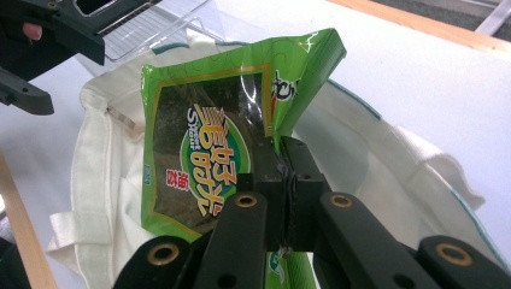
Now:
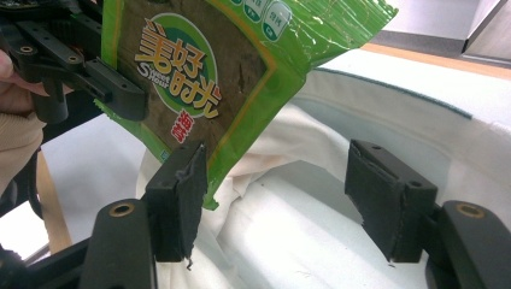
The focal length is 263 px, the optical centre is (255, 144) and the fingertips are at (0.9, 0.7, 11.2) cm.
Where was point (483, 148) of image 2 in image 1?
[387, 146]
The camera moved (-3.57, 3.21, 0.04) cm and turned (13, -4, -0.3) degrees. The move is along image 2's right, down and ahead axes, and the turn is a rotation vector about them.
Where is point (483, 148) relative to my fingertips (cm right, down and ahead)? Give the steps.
In image 1: (387, 146)
Lens distortion: small
Corrected for the turn = (387, 146) rotated by (-13, 4, 0.3) degrees = (415, 209)
Parallax in x = 415 - 483 = -68 px
Pixels from centre = 415 - 255 = 160 px
Depth = (focal length × move right - pixels from centre × move ahead) / parallax = (263 × (-3.57) - 160 × 0.04) / (-68) = (-938.91 - 6.4) / (-68) = -945.31 / (-68) = 13.9 cm
Right of the camera ≈ 12.2 cm
Down from the camera ≈ 0.2 cm
Offset = (right, down, depth) - fingertips = (12.2, 0.2, 13.9) - (0.9, 0.7, 11.2) = (11.3, -0.5, 2.7) cm
Between the fingers? no
